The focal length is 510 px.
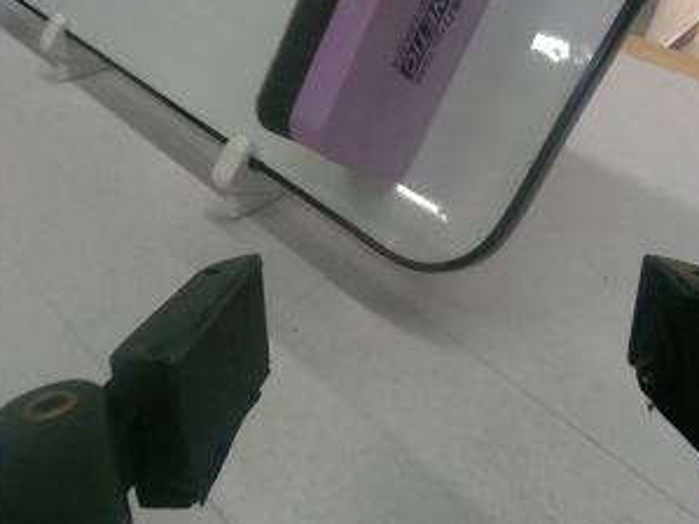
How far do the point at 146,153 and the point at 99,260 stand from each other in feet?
0.24

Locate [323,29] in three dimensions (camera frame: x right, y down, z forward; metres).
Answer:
(-0.007, -0.062, 0.136)

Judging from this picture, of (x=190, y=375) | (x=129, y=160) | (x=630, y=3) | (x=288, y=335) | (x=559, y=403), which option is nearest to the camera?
(x=190, y=375)

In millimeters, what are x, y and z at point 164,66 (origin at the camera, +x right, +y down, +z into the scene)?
(-86, -92, 246)

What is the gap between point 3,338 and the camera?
188mm

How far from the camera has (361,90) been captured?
138 mm

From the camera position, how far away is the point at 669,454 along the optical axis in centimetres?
15.1

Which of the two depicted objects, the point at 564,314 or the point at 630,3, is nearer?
the point at 630,3

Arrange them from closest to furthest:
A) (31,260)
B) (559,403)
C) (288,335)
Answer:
(559,403) < (288,335) < (31,260)

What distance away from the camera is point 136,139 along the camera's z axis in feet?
0.89

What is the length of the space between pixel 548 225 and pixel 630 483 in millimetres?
117

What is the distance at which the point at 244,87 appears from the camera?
21.6 cm

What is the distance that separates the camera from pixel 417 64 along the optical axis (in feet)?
0.49

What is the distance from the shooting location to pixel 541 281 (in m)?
0.20

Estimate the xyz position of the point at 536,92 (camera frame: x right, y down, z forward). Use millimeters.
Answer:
(58, -52, 150)

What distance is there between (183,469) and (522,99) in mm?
136

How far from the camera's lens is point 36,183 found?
0.811 feet

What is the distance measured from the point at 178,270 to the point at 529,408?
0.14 meters

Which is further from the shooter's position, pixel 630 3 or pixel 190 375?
pixel 630 3

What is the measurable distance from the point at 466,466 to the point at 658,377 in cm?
8.1

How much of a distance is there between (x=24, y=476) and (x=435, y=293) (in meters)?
0.16

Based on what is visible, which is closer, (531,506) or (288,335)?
(531,506)

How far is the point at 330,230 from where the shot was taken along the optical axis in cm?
22.4
